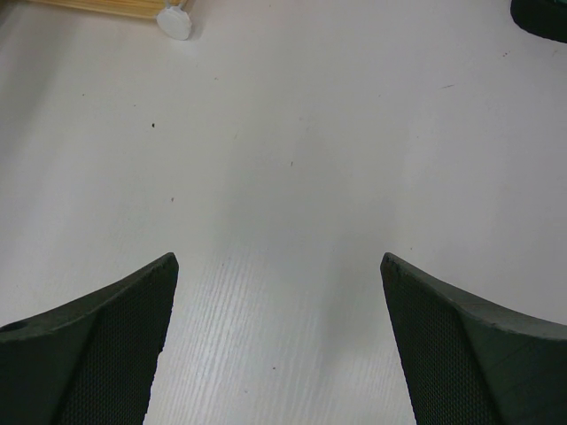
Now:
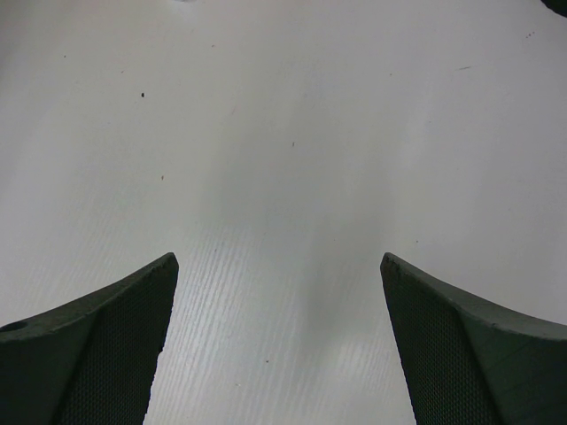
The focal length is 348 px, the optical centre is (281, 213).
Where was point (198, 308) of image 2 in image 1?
[208, 320]
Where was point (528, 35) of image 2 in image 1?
[506, 54]
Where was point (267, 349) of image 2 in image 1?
[274, 356]
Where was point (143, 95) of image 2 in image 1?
[153, 125]
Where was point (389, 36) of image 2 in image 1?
[377, 61]
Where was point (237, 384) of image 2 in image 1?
[246, 391]
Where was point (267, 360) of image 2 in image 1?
[273, 367]
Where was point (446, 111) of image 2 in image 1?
[434, 126]
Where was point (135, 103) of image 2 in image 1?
[146, 132]
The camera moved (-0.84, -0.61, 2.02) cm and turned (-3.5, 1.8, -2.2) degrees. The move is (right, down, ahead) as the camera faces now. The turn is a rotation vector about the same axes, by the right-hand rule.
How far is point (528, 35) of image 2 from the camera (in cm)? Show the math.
In image 1: (506, 54)
Lens distortion: small
With the camera's turn undone = (506, 54) rotated by (3.5, -1.8, 2.2) degrees = (503, 40)
Disparity in x = 503 - 528 = -25 px
Pixels from centre = 503 - 281 = 222 px
Depth = (focal length * move right - pixels from centre * move ahead) / disparity = (348 * (-0.84) - 222 * 2.02) / (-25) = (-292.32 - 448.44) / (-25) = -740.76 / (-25) = 29.6 cm
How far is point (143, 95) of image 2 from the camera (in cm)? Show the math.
In image 1: (153, 125)
Lens distortion: small
With the camera's turn undone = (153, 125) rotated by (3.5, -1.8, 2.2) degrees = (142, 96)
Disparity in x = 142 - 143 = -1 px, too small to triangulate
Estimated depth: about 32.9 cm
